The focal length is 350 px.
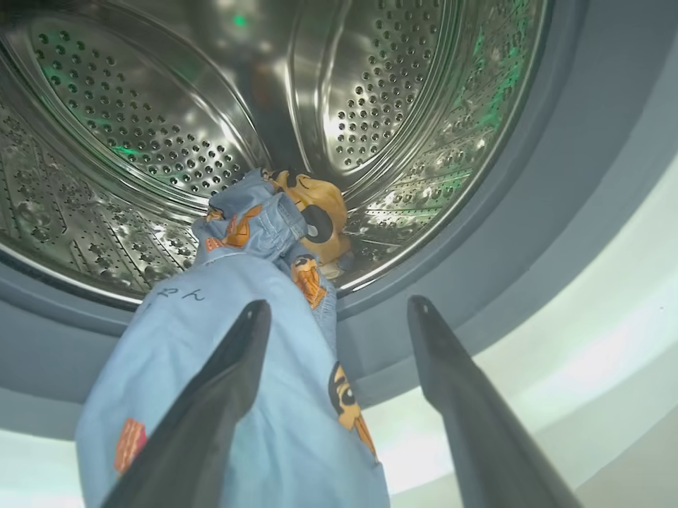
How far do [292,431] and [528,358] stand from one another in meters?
0.119

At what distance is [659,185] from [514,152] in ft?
0.171

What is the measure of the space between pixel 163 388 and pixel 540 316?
0.158 metres

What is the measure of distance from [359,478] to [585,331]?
4.93 inches

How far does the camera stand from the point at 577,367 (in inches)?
6.87

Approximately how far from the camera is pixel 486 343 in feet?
0.511

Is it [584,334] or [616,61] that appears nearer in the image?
[616,61]

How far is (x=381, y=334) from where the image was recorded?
173mm

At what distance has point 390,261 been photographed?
212 mm

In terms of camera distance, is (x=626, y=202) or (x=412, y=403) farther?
(x=412, y=403)

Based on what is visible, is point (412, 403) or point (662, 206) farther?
point (412, 403)

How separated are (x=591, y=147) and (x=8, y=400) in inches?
9.24

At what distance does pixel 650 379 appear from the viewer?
17.5cm

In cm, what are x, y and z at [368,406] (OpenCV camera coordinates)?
(1.4, 7.6, 17.2)

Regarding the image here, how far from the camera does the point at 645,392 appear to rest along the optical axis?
0.604 ft

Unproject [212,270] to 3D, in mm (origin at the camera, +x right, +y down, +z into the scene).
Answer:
(-67, 9, 183)

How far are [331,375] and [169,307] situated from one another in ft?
0.257

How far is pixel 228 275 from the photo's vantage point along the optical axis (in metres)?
0.177

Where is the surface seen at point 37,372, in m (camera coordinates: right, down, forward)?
(-0.129, 0.051, 0.145)

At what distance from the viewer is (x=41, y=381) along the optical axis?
0.143 metres

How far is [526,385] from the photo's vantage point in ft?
0.600
